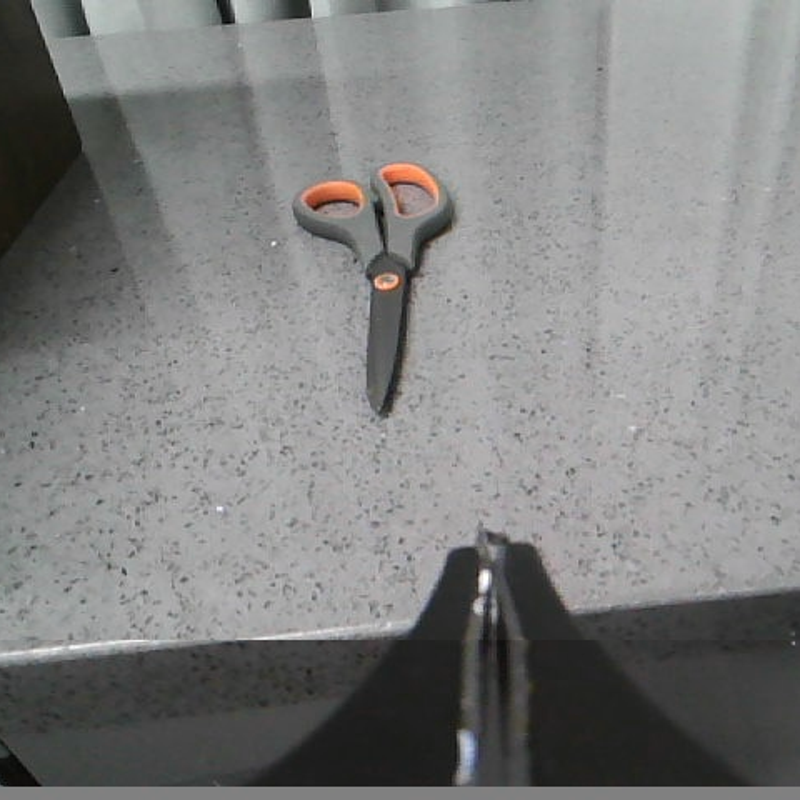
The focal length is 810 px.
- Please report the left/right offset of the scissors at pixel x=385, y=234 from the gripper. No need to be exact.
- Left: 5 cm
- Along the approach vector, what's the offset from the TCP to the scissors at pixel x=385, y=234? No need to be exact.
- Roughly 30 cm
